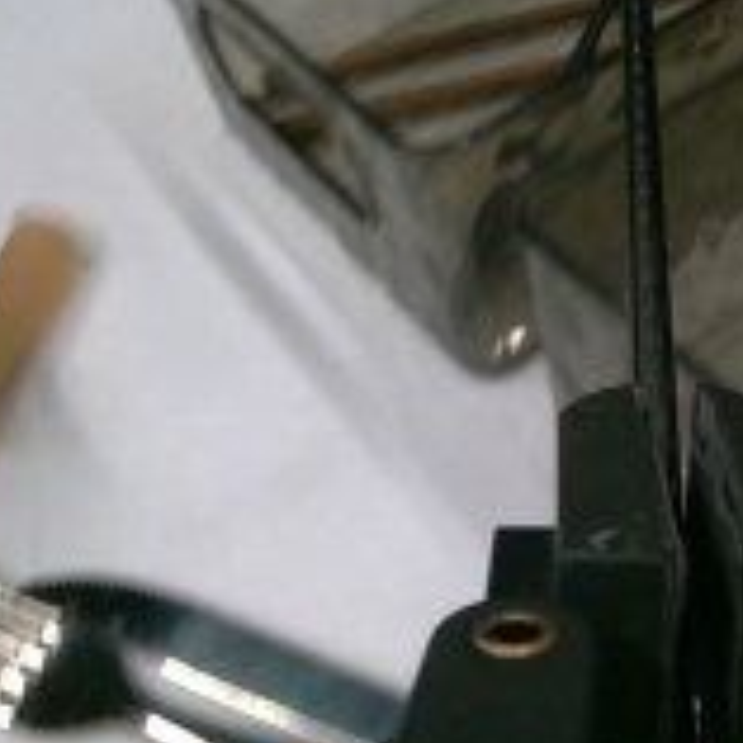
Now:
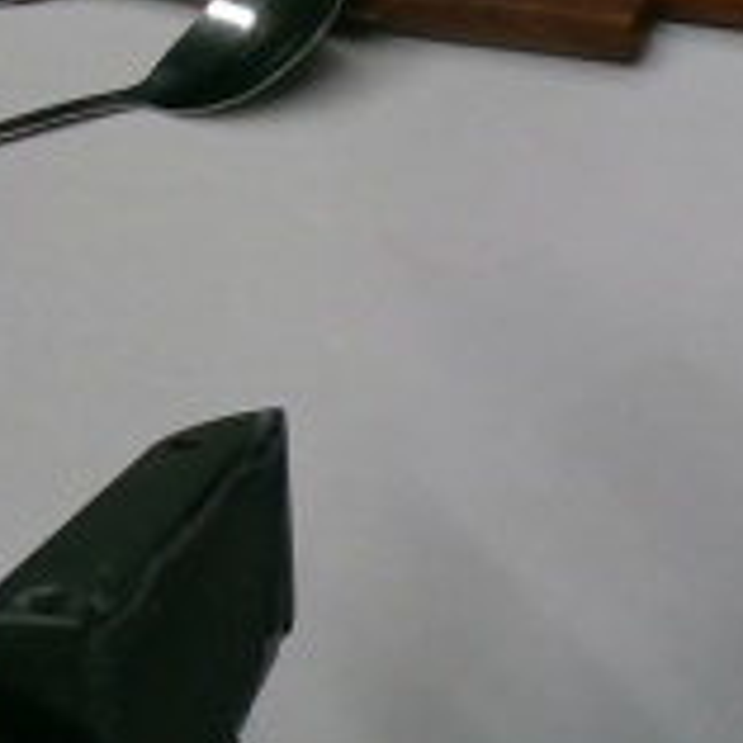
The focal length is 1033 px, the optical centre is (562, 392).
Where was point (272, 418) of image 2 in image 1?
on the gripper
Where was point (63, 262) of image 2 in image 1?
out of view
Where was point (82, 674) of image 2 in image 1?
on the gripper
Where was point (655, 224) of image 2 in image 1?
out of view
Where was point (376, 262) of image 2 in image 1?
out of view
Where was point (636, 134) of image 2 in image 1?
out of view
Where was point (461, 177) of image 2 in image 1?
out of view
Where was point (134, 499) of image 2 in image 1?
on the gripper
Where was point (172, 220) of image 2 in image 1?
out of view
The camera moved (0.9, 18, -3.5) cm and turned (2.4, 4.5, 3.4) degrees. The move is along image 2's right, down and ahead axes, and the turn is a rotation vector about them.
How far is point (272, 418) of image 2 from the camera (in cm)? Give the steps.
Match in image 1: it moves with the camera, so can't triangulate
Estimated depth ~ 9.1 cm
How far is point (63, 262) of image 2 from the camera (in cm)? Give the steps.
Match in image 1: out of view, so can't triangulate
Estimated depth ~ 18.3 cm
